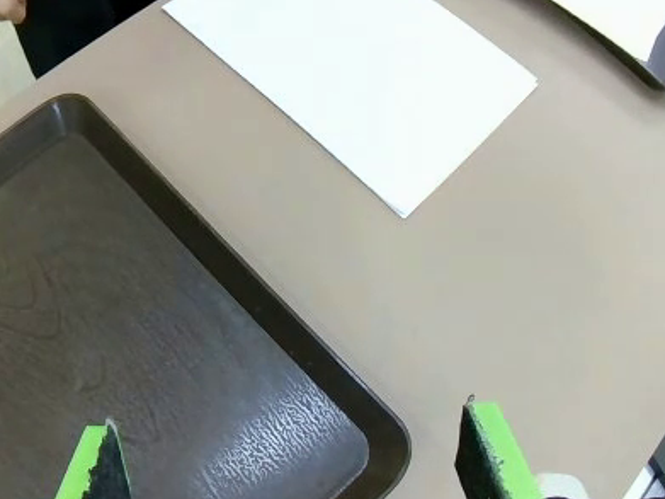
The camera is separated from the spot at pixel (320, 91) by 522 millimetres.
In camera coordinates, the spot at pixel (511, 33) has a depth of 588 millimetres.
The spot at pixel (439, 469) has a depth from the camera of 419 millimetres.
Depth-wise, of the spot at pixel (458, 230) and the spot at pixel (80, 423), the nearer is the spot at pixel (80, 423).
